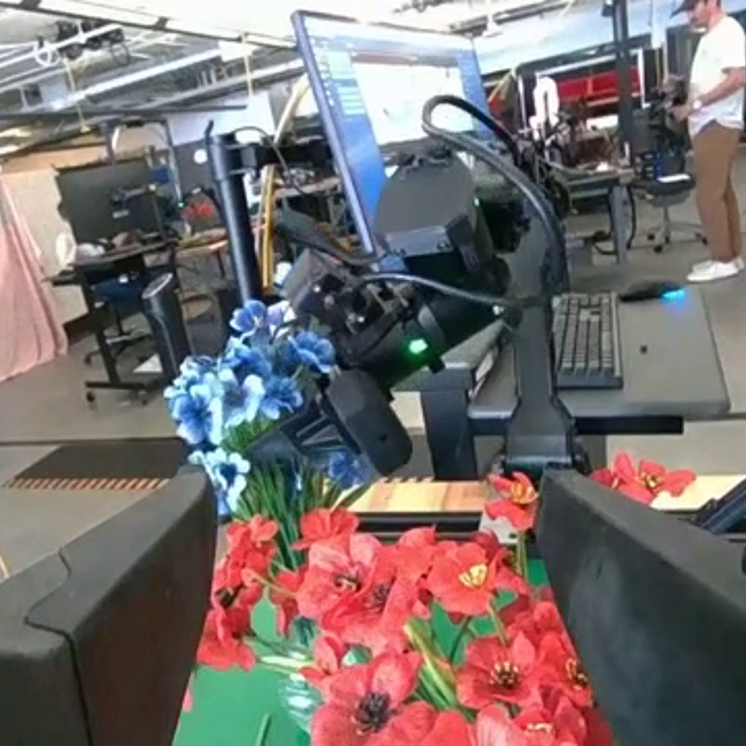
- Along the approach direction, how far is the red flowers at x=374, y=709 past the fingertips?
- About 5.7 cm.
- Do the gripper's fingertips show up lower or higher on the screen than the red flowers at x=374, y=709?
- Higher.
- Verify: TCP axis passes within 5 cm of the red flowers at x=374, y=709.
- no
